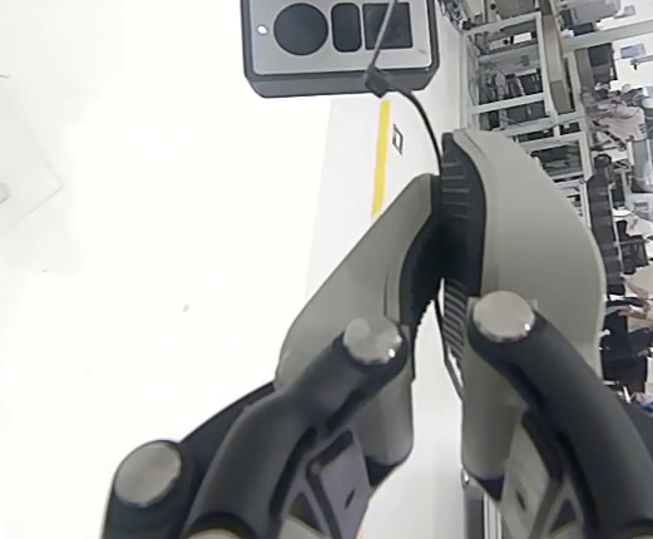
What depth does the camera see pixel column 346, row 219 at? 2.51 meters
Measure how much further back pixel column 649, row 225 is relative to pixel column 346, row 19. 4.38 meters
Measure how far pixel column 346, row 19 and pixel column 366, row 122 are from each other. 2.71 meters
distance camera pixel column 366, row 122 2.81 meters
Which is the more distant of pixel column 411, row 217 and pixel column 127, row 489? pixel column 411, row 217
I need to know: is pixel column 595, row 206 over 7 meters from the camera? no
